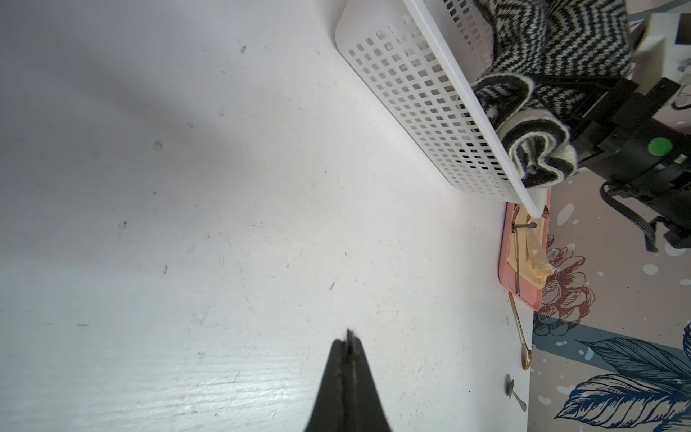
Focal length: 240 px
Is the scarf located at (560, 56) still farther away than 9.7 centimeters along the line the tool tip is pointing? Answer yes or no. yes
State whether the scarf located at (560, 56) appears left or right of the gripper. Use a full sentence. The scarf located at (560, 56) is positioned to the gripper's right.
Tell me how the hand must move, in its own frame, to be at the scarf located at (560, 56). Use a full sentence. Measured from the fingertips in gripper coordinates, the scarf located at (560, 56) lies 22.2 centimeters to the right, 10.9 centimeters up and 22.5 centimeters forward.
